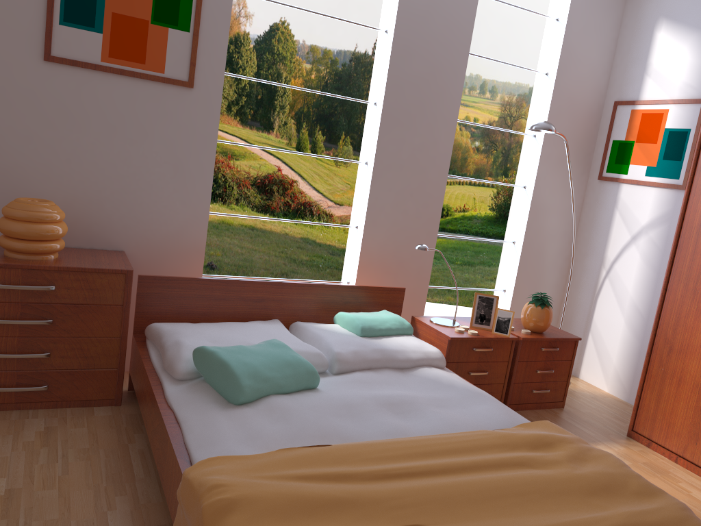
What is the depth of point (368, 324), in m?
3.02
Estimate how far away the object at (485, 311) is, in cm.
328.1
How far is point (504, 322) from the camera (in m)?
3.20
